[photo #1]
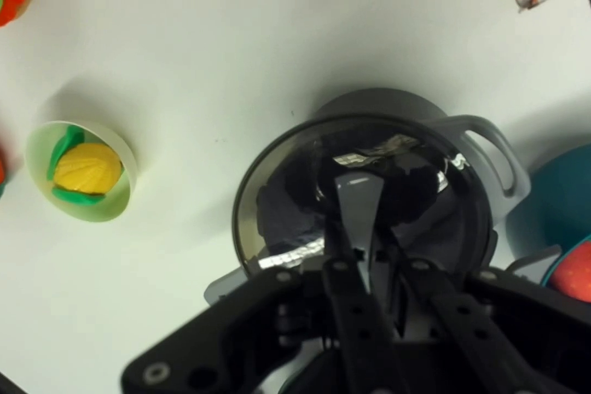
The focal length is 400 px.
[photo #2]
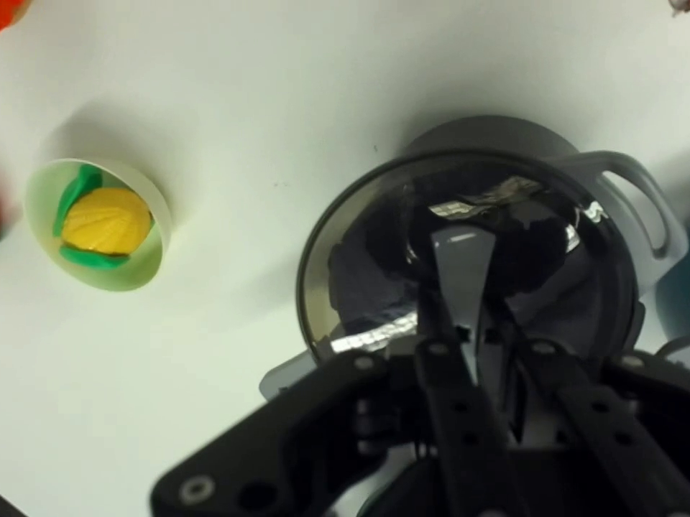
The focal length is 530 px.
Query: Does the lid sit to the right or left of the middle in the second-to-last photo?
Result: Right.
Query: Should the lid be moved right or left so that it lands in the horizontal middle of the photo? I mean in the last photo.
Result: Left.
